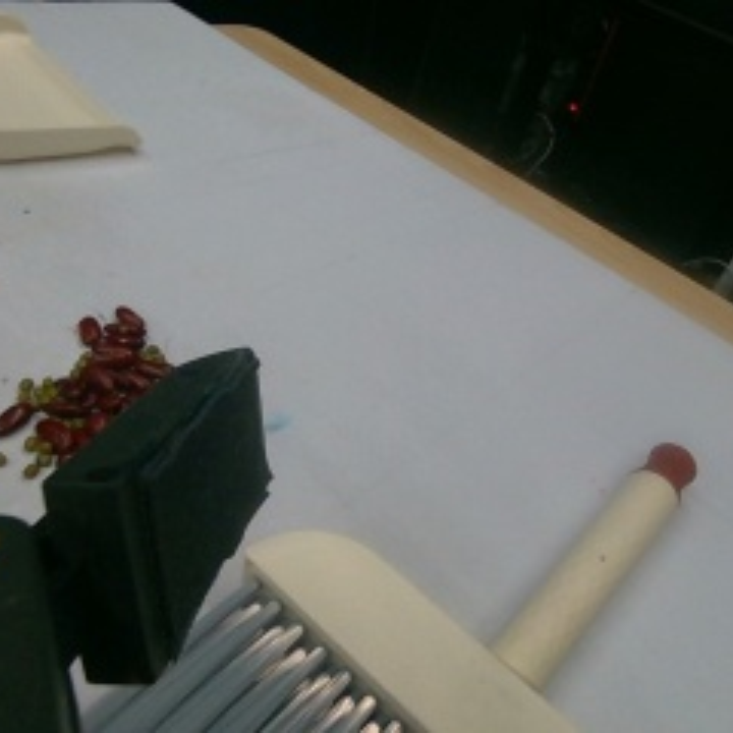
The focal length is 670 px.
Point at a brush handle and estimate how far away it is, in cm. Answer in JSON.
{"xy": [539, 636], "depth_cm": 21.3}
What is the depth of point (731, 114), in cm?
158.3
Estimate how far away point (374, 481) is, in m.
0.26
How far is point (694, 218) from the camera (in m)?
1.72
